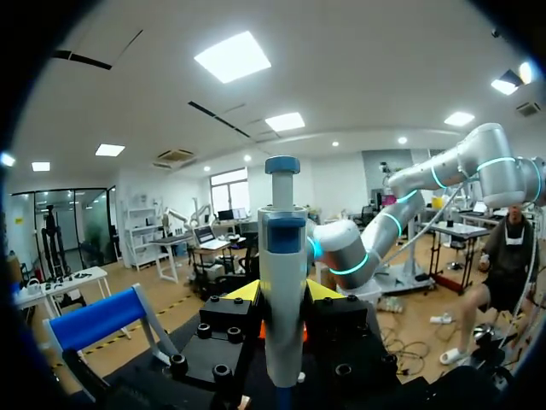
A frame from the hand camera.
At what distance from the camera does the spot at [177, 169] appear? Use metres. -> Approximately 4.406 m.
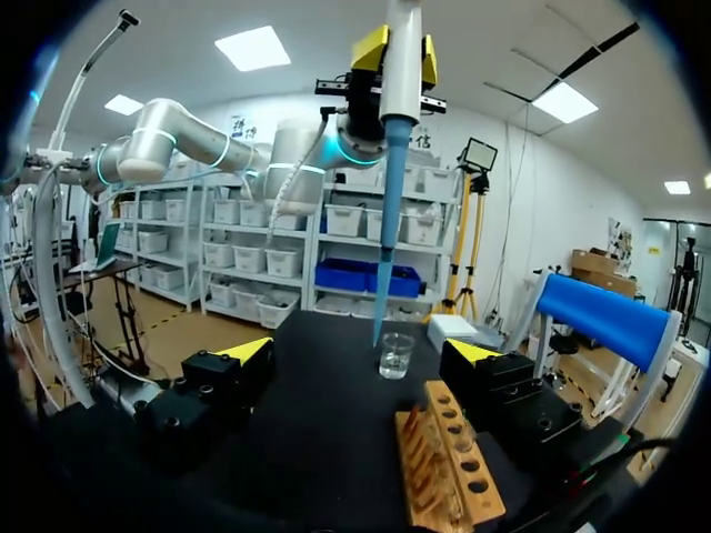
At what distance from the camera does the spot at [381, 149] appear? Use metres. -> Approximately 0.308 m.
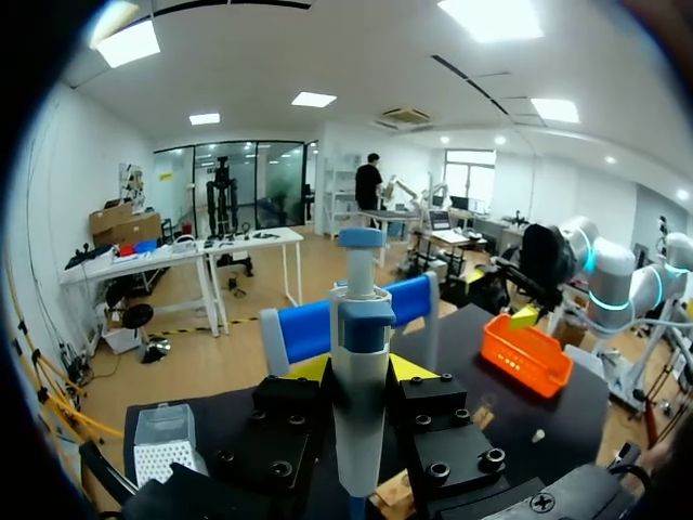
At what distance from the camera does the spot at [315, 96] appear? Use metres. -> Approximately 2.688 m.
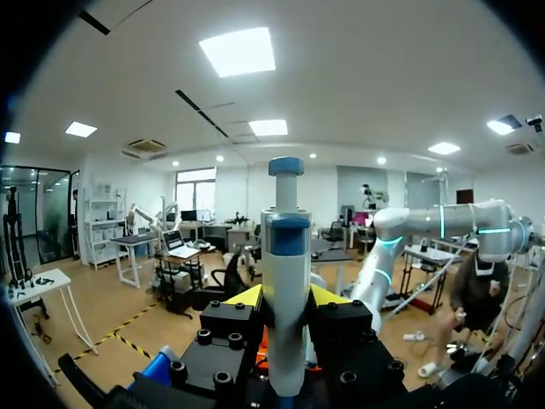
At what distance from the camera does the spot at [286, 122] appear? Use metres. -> Approximately 2.891 m.
